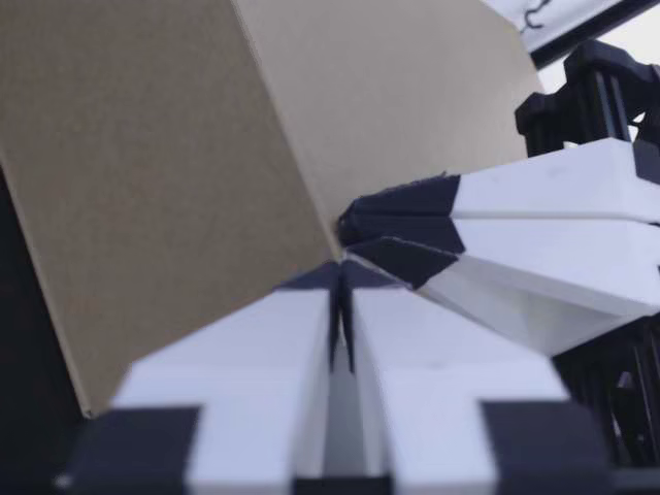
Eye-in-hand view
Guess how far the point at 103,249 is from the lens. A rough figure will do.
=> 239 millimetres
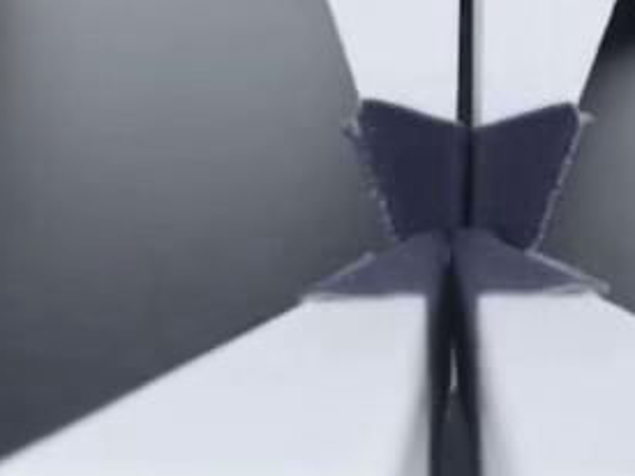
Guess how far the point at 622,49 is from the lens. A rough figure will do.
=> 533 millimetres
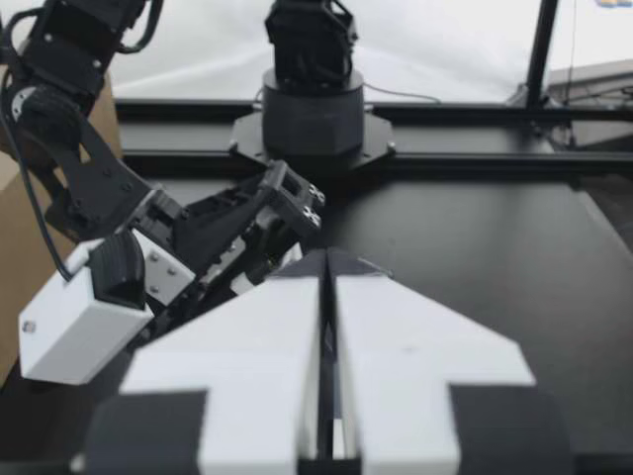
Guess how far the point at 479,284 is from the lens. A rough figure will do.
=> 573 millimetres
